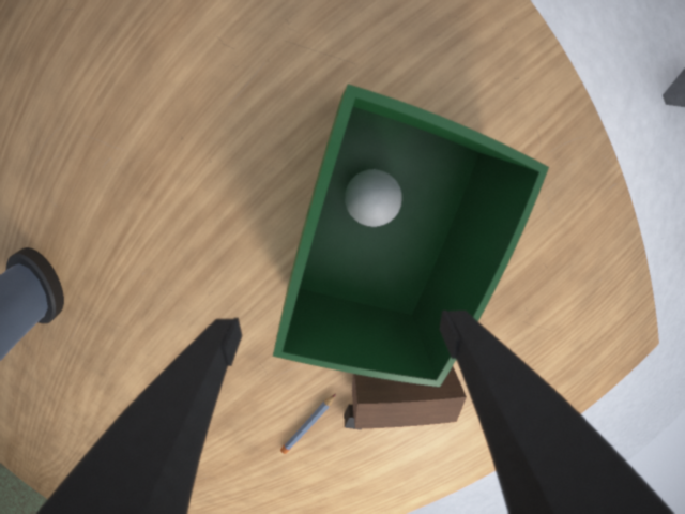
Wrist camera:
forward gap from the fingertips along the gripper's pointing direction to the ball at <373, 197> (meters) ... 0.105
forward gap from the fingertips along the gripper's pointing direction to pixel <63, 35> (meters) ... 0.144
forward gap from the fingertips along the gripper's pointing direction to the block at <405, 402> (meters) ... 0.093
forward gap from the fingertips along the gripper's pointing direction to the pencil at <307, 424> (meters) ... 0.134
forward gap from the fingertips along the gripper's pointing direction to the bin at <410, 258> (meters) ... 0.144
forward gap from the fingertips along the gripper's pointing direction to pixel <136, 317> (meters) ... 0.141
